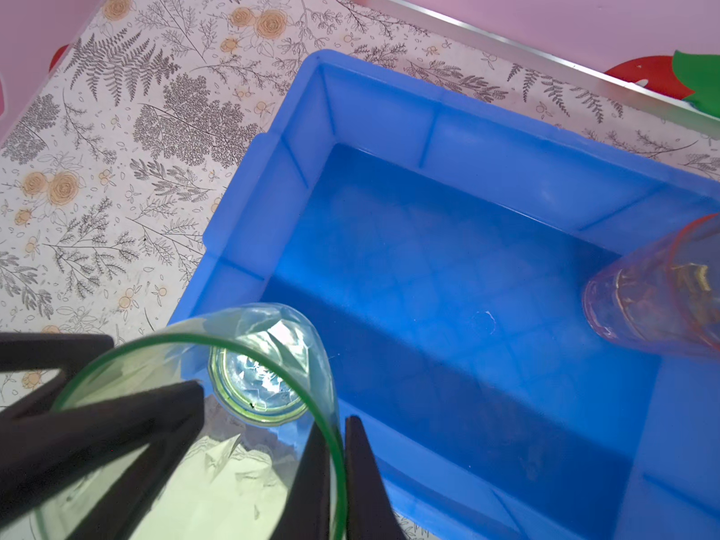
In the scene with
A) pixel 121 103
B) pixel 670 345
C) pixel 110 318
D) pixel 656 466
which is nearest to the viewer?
pixel 670 345

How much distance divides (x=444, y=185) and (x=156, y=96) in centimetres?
34.8

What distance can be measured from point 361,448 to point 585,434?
268mm

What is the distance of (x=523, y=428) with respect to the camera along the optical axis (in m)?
0.263

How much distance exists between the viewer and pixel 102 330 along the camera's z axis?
0.972 feet

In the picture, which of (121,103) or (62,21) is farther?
(62,21)

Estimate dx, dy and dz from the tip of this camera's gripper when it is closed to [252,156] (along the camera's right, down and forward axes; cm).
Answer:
(-7.1, -12.6, 12.0)

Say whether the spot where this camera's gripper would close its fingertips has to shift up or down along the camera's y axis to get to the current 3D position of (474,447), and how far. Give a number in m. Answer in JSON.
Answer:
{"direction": "down", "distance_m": 0.088}

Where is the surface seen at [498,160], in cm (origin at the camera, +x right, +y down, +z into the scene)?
(10.6, -8.0, 24.2)

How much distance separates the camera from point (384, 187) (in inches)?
11.97

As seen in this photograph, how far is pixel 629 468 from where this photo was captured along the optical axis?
0.840 ft

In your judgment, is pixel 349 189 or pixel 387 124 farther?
pixel 349 189

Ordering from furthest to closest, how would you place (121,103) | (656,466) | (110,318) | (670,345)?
(121,103) > (110,318) > (656,466) > (670,345)

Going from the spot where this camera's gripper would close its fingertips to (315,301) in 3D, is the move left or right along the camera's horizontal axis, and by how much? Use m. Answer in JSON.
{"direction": "left", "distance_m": 0.036}

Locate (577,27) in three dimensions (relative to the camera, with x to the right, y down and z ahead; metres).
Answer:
(0.217, -0.229, 0.317)

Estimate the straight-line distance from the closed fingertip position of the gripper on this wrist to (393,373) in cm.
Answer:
18.6

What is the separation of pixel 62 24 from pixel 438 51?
519mm

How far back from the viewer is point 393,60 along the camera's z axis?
336 mm

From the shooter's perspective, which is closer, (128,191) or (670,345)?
(670,345)

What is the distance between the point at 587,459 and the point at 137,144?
52.4 centimetres

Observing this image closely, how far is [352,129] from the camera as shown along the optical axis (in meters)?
0.286

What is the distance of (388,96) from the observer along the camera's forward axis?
0.229m

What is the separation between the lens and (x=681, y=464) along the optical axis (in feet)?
0.748

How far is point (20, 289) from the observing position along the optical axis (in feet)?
1.007

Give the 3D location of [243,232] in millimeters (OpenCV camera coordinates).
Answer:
(-87, -26, 218)

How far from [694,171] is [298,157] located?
0.364m

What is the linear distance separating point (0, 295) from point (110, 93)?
0.250 meters
